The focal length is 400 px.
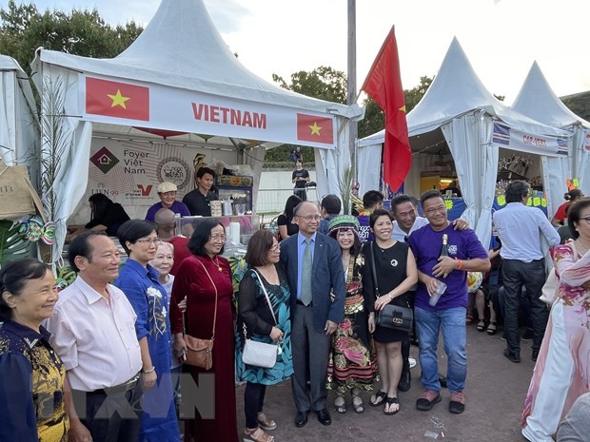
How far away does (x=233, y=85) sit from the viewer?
179 inches

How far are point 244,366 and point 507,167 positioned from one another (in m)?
9.98

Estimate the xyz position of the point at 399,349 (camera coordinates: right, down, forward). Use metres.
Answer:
(0.84, 1.04, 3.22)

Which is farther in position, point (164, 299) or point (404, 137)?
point (404, 137)

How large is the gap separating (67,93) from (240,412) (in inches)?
125

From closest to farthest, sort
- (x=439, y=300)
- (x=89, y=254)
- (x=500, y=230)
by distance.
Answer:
(x=89, y=254) → (x=439, y=300) → (x=500, y=230)

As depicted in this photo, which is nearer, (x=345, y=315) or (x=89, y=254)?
(x=89, y=254)

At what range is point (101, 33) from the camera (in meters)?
15.4

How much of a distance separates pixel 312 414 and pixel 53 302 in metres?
2.28

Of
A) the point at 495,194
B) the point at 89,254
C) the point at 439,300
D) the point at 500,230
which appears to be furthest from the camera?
the point at 495,194

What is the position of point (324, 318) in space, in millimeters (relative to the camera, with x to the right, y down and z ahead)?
(228, 745, 3029)

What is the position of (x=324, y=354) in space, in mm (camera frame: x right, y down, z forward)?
(230, 1024, 3064)

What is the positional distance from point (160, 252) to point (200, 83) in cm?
232

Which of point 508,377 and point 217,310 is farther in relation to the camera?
point 508,377

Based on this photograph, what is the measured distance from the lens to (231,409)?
8.75 ft

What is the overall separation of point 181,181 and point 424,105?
18.7ft

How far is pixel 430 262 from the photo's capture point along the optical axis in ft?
10.6

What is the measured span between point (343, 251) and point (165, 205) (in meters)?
2.35

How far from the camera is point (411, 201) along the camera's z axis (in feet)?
13.9

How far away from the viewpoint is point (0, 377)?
55.9 inches

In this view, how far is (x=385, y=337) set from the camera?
10.4ft

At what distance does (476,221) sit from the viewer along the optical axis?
6988 millimetres

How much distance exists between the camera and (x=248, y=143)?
756 cm
